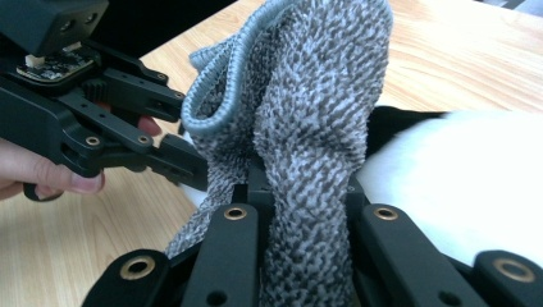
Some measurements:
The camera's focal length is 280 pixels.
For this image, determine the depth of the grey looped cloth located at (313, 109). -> It's 7 cm away.
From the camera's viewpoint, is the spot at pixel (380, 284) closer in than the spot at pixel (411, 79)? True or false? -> True
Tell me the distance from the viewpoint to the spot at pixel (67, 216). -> Estimated at 26 cm.
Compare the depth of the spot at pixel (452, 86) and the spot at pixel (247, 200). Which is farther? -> I'd go with the spot at pixel (452, 86).
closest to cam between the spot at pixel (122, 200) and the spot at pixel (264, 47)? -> Should be the spot at pixel (264, 47).
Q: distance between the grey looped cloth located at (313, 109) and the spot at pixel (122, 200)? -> They're about 25 cm apart.
